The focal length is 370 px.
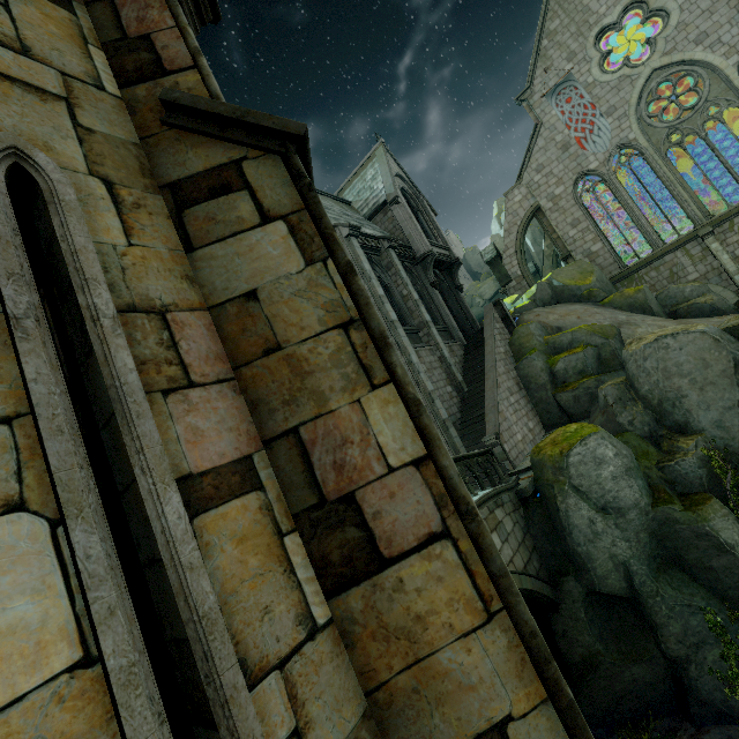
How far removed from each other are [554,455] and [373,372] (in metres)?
10.0

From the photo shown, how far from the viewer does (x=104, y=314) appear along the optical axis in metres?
1.77

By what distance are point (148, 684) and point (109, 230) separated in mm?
2152

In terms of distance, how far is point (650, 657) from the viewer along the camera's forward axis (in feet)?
29.2

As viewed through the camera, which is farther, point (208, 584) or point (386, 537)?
point (386, 537)

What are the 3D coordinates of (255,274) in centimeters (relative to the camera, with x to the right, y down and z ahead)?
(-73, -61, 236)

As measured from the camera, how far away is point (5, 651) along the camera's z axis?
1.15 meters

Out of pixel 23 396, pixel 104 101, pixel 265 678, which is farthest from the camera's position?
pixel 104 101

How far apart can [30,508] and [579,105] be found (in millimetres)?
32200

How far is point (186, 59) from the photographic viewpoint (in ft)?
9.02

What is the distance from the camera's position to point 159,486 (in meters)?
1.59

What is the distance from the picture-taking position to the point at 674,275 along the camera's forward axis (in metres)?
21.9

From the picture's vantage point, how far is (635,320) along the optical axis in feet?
58.3

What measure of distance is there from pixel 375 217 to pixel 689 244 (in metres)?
18.4

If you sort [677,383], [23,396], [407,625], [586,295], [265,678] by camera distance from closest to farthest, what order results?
[23,396] < [265,678] < [407,625] < [677,383] < [586,295]

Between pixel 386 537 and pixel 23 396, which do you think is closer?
pixel 23 396

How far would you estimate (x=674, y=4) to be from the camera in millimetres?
20703

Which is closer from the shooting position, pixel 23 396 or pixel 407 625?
pixel 23 396

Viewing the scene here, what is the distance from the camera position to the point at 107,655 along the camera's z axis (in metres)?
1.25

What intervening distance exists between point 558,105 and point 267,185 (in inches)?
1199

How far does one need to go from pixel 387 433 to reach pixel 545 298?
23012mm

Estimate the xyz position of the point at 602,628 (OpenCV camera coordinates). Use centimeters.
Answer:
(594, 662, 943)

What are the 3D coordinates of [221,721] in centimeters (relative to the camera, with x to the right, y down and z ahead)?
(-56, 133, 140)
